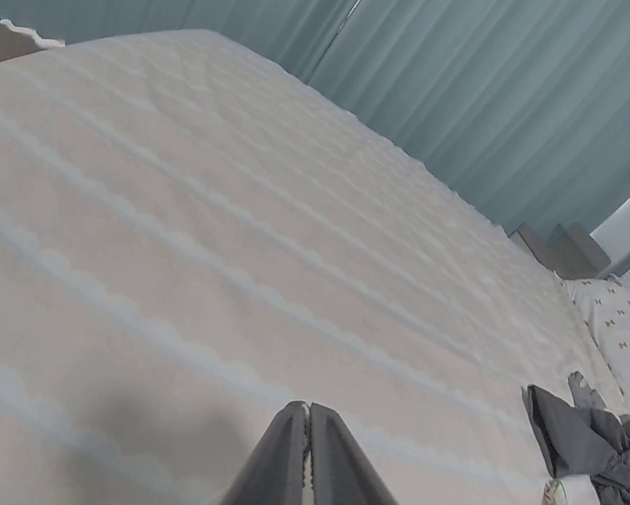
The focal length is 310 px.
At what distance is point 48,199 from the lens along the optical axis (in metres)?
0.19

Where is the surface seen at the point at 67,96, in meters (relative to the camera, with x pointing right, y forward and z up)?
(-0.275, 0.268, 0.173)

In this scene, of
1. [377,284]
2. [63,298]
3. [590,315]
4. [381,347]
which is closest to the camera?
[63,298]

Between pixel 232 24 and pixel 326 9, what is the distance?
1.130 ft

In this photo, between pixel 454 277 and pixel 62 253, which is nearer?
pixel 62 253

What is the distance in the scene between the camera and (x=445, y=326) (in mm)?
384

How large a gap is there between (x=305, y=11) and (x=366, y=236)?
0.97 meters

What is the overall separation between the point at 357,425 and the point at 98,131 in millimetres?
356

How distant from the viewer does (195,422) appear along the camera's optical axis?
159 mm

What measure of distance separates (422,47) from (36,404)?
51.26 inches

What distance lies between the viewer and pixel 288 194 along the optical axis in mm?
379

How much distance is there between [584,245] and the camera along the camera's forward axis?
4.443ft

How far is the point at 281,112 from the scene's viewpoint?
1.891ft

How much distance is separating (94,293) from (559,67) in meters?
1.56

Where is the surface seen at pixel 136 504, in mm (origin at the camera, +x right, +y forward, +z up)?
(-85, 114, -123)

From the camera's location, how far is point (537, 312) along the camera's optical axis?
680mm

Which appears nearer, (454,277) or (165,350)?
(165,350)

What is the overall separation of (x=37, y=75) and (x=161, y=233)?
11.22 inches

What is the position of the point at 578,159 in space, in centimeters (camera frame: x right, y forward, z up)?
(124.5, 118.8, 42.9)

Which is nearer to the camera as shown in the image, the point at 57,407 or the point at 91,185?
the point at 57,407

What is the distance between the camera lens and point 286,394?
20.4cm

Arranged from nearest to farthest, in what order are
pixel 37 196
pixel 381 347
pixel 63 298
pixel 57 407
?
pixel 57 407 → pixel 63 298 → pixel 37 196 → pixel 381 347

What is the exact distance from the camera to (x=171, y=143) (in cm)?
31.7
